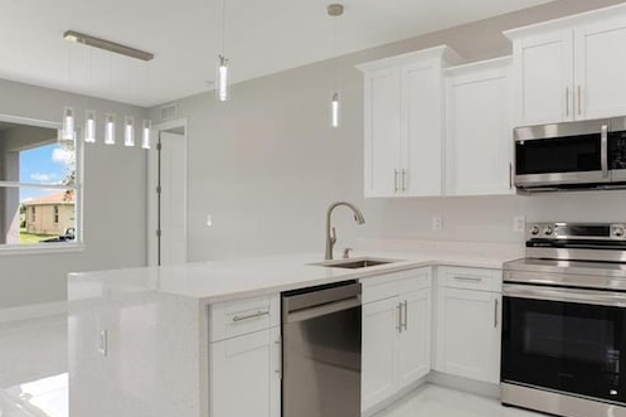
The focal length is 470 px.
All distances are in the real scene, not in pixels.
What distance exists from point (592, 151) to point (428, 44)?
5.67 ft

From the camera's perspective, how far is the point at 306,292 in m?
2.22

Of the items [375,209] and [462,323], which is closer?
[462,323]

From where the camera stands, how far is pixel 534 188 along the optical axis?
3.09 m

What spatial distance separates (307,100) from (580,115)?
8.67ft

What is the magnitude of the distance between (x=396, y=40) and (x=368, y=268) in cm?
242

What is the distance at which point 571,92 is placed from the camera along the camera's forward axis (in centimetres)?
290

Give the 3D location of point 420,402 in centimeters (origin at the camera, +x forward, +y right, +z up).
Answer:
(300, 69, -125)

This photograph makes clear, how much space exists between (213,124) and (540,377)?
4528 millimetres

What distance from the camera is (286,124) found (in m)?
5.03

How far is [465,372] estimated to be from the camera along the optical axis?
10.3ft

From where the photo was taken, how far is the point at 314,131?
4763 millimetres

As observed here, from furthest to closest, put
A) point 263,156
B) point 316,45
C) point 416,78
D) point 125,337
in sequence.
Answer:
point 263,156
point 316,45
point 416,78
point 125,337

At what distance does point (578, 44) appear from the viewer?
9.40ft

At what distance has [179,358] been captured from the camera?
181 centimetres

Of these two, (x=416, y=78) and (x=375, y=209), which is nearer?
(x=416, y=78)

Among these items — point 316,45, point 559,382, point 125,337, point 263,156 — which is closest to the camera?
point 125,337

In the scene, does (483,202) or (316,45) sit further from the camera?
(316,45)

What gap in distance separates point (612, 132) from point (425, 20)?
1.70 meters

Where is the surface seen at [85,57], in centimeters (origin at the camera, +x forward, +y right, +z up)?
(470, -223, 148)

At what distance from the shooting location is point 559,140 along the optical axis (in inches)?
115

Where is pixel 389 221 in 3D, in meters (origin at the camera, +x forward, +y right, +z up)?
(4.20, 0.69, -0.11)

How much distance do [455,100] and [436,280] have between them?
135 centimetres
